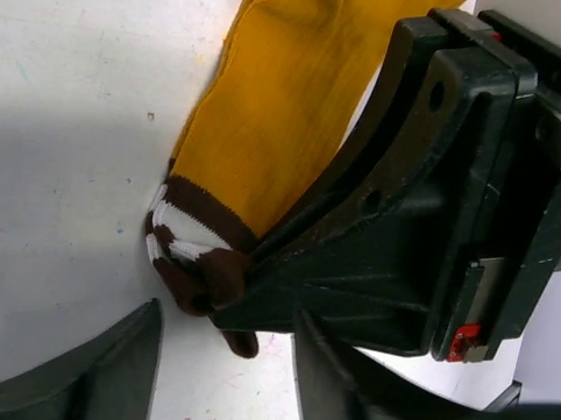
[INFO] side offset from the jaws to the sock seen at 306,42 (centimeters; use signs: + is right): 3.1
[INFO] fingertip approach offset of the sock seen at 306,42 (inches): 4.3
